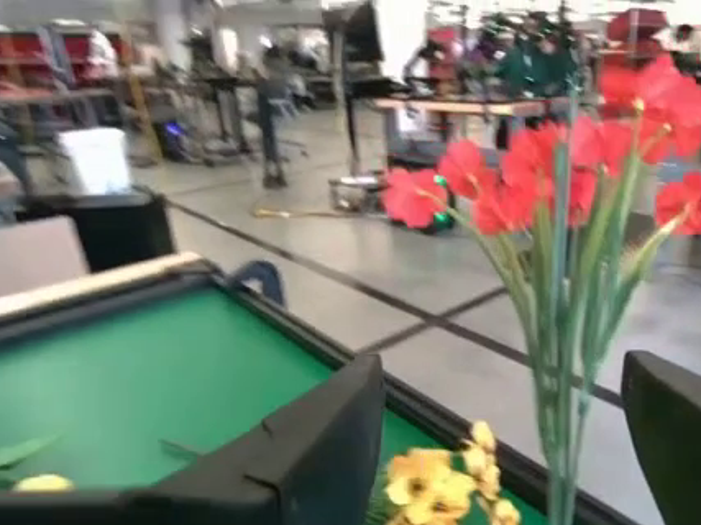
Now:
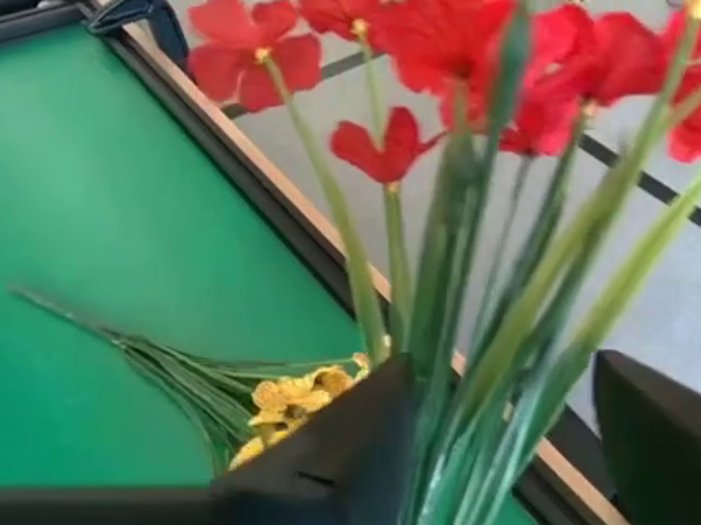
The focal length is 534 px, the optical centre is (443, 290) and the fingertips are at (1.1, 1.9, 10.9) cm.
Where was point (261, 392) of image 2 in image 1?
[394, 467]
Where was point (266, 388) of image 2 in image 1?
[397, 462]
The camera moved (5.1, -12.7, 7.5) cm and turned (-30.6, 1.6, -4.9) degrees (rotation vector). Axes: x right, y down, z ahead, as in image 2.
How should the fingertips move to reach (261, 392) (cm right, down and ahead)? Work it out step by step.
In image 1: (394, 467)
Lens distortion: small
Corrected for the turn = (394, 467) rotated by (30.6, -1.6, 4.9) degrees = (378, 169)
Shift in y = 169 − 392 = -223 px
Pixels from centre = 169 − 290 = -121 px
Depth = (focal length × move down − pixels from centre × move ahead) ÷ shift = (534 × (-12.7) − (-121) × 7.5) ÷ (-223) = (-6781.8 − (-907.5)) ÷ (-223) = -5874.3 ÷ (-223) = 26.3 cm
Right of the camera = (x − centre x) × depth ÷ focal length = (261 − 443) × 26.3 ÷ 534 = -9.0 cm
Down from the camera = (y − centre y) × depth ÷ focal length = (392 − 290) × 26.3 ÷ 534 = 5.0 cm
Offset = (right, down, depth) − fingertips = (-9.0, 5.0, 26.3) − (1.1, 1.9, 10.9) = (-10.1, 3.1, 15.4) cm
Between the fingers? no
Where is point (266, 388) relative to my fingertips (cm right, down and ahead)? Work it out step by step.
In image 1: (397, 462)
Lens distortion: small
Corrected for the turn = (397, 462) rotated by (30.6, -1.6, 4.9) degrees = (381, 164)
Shift in y = 164 − 388 = -224 px
Pixels from centre = 164 − 290 = -126 px
Depth = (focal length × move down − pixels from centre × move ahead) ÷ shift = (534 × (-12.7) − (-126) × 7.5) ÷ (-224) = (-6781.8 − (-945)) ÷ (-224) = -5836.8 ÷ (-224) = 26.1 cm
Right of the camera = (x − centre x) × depth ÷ focal length = (266 − 443) × 26.1 ÷ 534 = -8.7 cm
Down from the camera = (y − centre y) × depth ÷ focal length = (388 − 290) × 26.1 ÷ 534 = 4.8 cm
Offset = (right, down, depth) − fingertips = (-8.7, 4.8, 26.1) − (1.1, 1.9, 10.9) = (-9.8, 2.9, 15.2) cm
Between the fingers? no
